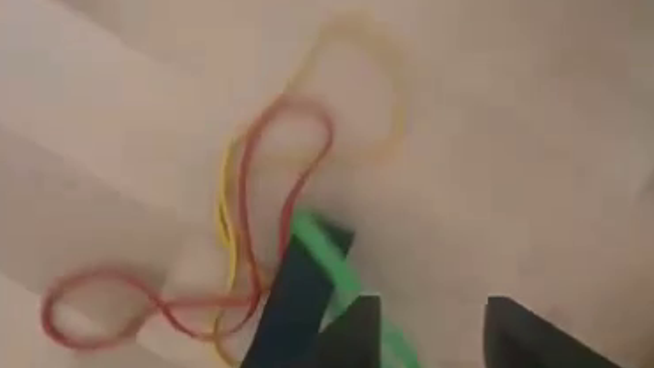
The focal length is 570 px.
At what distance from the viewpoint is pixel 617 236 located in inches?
7.96

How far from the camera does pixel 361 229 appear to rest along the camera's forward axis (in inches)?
7.93

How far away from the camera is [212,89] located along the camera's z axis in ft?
0.645

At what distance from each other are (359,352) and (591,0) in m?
0.170

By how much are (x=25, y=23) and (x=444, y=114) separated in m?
0.139

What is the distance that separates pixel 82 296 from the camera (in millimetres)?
203

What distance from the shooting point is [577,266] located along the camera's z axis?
203 millimetres

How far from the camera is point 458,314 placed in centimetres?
20.5

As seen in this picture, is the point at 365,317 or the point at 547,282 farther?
the point at 547,282

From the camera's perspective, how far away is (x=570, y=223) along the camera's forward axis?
0.202 meters

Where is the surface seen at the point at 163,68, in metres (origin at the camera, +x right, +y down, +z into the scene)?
(-0.053, -0.038, 0.196)

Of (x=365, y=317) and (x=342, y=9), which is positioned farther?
(x=342, y=9)

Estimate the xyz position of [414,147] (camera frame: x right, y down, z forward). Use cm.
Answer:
(3.1, -1.2, 19.9)

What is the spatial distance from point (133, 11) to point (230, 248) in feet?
0.273

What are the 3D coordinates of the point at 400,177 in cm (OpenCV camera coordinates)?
(2.6, -0.2, 20.0)

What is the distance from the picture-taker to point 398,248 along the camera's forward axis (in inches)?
7.96

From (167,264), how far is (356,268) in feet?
0.215

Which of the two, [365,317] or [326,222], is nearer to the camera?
[365,317]

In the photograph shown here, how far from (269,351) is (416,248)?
0.203 feet

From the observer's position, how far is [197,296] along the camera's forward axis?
0.203m
